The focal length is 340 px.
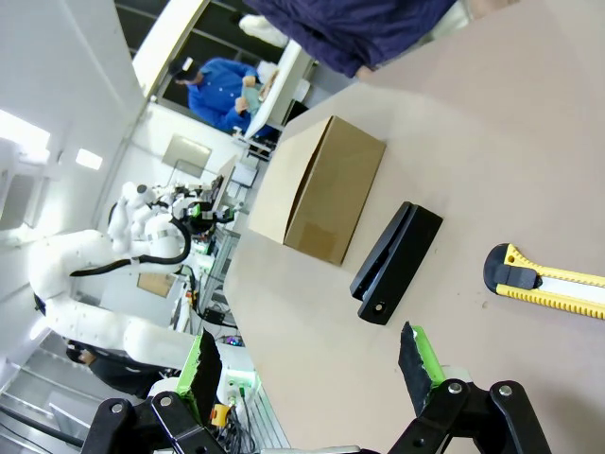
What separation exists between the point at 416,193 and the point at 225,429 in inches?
37.78

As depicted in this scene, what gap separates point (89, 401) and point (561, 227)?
4.363m

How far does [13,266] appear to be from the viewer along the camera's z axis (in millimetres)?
2481

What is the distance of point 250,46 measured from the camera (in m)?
5.883

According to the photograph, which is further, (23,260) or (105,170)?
(105,170)

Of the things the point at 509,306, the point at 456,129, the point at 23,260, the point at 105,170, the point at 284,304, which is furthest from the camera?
the point at 105,170

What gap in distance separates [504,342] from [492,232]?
9.1cm

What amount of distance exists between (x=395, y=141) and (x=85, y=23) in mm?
3182

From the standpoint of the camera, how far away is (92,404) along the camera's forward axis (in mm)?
3088

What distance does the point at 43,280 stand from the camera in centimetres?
75.4

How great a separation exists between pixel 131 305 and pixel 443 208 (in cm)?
601.1

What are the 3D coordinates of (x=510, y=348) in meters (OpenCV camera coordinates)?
(0.143, 0.078, 0.197)

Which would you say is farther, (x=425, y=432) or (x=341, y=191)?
(x=341, y=191)

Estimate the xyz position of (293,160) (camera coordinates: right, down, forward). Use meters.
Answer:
(-0.014, -0.117, 0.531)

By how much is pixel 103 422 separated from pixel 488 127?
1.156 ft

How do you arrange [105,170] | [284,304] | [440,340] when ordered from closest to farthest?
[440,340] < [284,304] < [105,170]

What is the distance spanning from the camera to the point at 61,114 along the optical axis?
2616mm

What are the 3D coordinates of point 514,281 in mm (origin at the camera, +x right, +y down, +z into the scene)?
(145, 32, 203)

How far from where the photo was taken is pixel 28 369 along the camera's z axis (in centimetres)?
281.6

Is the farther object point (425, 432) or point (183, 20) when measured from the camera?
point (183, 20)

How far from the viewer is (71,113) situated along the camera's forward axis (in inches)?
110.27

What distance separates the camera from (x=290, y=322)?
543 mm

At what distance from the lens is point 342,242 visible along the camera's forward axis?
1.525 ft
